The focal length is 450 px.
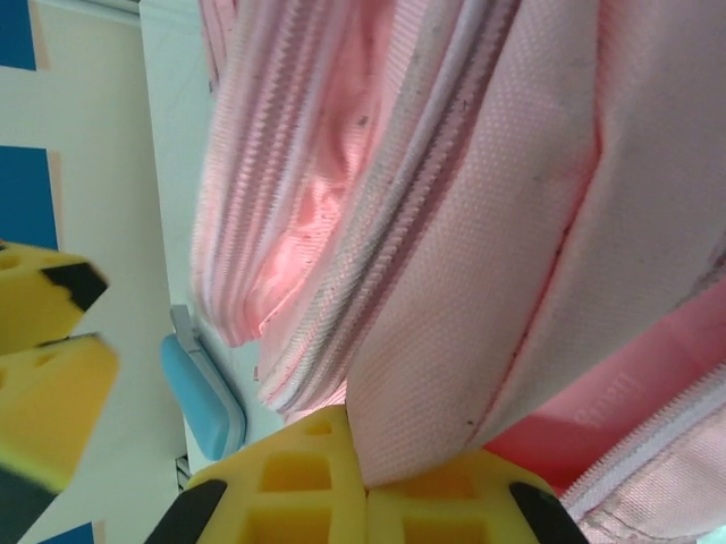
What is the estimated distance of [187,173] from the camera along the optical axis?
0.563 m

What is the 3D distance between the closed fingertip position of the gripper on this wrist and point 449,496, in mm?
36

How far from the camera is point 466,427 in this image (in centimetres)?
6.4

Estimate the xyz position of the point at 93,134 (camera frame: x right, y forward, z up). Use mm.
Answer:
(-391, 646, 202)

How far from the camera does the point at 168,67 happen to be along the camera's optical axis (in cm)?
58.3

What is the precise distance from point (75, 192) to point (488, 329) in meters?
0.720

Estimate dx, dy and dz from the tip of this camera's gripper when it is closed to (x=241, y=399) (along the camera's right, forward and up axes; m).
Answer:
(-0.135, 0.404, -0.109)

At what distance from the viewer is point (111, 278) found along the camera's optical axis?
65.4 centimetres

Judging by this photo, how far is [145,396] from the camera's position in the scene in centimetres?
68.0

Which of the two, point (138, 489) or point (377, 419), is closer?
point (377, 419)

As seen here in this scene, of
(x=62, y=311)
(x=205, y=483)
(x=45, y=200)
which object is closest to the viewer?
(x=205, y=483)

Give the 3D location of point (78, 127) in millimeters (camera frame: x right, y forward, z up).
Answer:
(-406, 636, 208)

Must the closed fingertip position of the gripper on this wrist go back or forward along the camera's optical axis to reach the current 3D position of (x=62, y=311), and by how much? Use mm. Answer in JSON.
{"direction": "forward", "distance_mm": 77}

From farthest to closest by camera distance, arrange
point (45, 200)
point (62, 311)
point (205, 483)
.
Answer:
point (45, 200)
point (62, 311)
point (205, 483)

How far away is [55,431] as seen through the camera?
123mm

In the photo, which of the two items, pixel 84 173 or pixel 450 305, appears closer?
pixel 450 305

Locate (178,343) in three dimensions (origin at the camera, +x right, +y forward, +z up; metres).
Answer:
(-0.224, 0.547, -0.089)

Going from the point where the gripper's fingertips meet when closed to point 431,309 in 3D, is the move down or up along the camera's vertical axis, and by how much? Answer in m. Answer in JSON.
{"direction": "up", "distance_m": 0.028}

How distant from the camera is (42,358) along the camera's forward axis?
126mm

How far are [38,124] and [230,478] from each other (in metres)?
0.728

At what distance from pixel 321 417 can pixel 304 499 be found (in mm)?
24

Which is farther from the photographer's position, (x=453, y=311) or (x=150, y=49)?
(x=150, y=49)

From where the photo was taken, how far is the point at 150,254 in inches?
27.08

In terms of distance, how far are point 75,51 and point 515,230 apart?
78.2 cm

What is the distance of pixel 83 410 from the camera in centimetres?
13.1

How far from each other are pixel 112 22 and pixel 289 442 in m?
0.803

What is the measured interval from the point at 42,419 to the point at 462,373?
0.385ft
